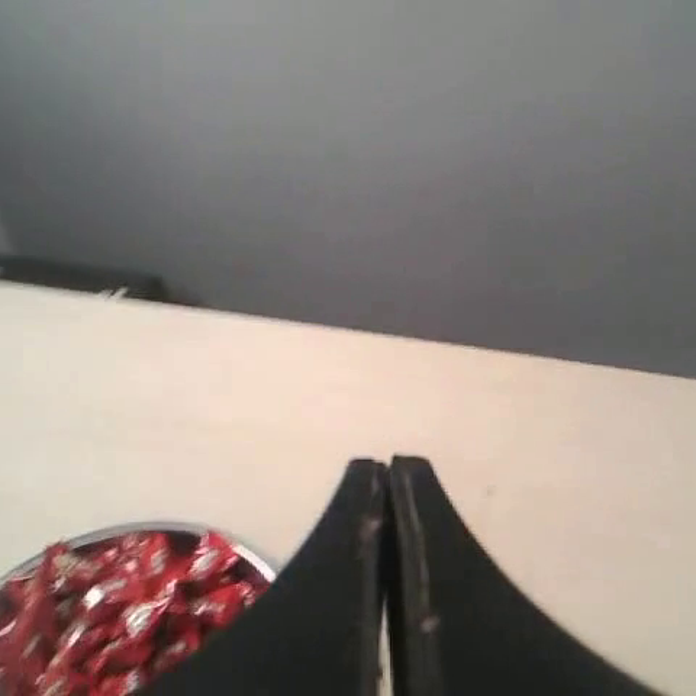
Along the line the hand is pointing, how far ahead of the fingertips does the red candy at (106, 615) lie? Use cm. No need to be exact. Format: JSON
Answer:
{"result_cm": 26}
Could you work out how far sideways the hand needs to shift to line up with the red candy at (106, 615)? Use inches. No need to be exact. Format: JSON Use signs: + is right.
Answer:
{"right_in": -7}
